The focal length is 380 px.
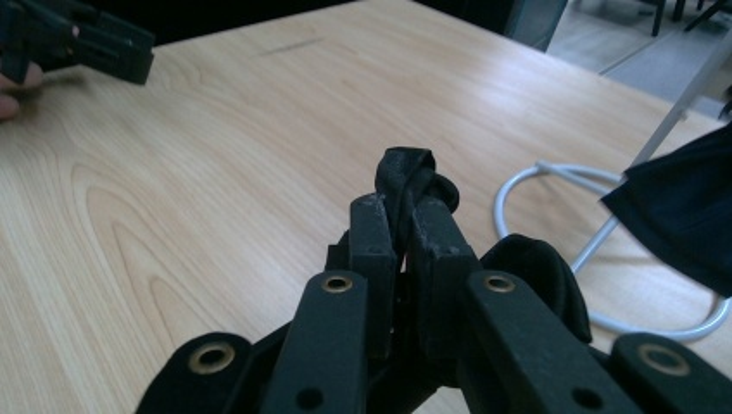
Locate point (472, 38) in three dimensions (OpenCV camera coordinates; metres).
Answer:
(0.131, -0.206, 0.459)

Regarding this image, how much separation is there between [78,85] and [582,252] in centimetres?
40.1

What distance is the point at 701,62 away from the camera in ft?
7.163

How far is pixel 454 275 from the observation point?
0.250ft

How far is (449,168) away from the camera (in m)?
0.275

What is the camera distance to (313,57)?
38.5 centimetres

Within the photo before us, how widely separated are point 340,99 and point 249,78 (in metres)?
0.089

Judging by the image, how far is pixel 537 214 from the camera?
24.7 cm

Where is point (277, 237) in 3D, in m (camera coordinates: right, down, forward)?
(-0.051, 0.018, 0.217)

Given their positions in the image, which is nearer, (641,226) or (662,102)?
(641,226)

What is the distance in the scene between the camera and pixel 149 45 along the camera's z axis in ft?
1.058

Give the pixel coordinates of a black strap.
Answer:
[403, 176]

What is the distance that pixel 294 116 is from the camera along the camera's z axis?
0.306 m

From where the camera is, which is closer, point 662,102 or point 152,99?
point 152,99

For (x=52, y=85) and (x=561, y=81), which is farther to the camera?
(x=561, y=81)

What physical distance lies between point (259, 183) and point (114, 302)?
0.105 m

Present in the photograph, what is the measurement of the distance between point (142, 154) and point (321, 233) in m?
0.144

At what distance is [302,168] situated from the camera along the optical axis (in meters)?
0.262
